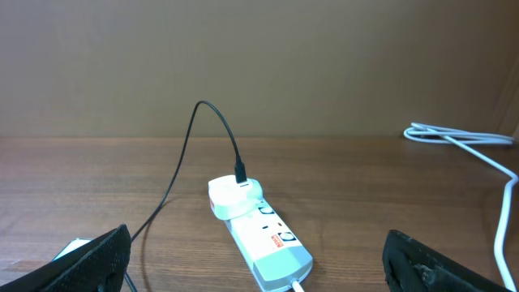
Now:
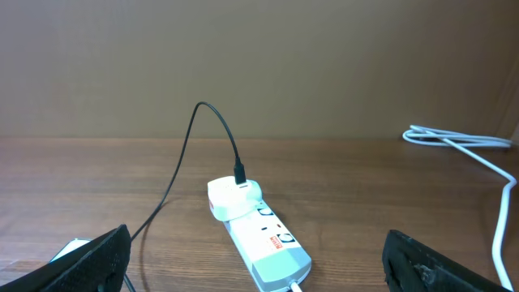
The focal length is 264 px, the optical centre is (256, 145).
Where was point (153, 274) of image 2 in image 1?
[154, 273]
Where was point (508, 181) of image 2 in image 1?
[510, 178]
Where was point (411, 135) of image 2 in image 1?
[412, 132]
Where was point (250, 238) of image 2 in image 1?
[251, 236]
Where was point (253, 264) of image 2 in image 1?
[254, 263]
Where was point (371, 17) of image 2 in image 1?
[371, 14]
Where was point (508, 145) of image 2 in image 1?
[510, 142]
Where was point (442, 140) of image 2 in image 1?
[443, 138]
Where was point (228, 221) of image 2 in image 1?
[229, 220]
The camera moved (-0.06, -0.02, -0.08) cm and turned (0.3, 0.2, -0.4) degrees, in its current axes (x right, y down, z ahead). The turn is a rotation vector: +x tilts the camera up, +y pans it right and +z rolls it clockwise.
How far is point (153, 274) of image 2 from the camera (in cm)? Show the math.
Match in image 1: (154, 273)
Lens distortion: small
Without the rotation = (154, 273) rotated by (-0.3, -0.2, 0.4) degrees = (152, 274)
Disparity in x = 152 − 153 = -1 px, too small to triangulate
Estimated depth ≈ 30.0 cm
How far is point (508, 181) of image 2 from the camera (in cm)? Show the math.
Match in image 1: (510, 178)
Lens distortion: small
Without the rotation = (510, 178) rotated by (-0.3, -0.2, 0.4) degrees = (508, 181)
Disparity in x = 508 − 508 = 0 px, too small to triangulate
Estimated depth ≈ 46.2 cm
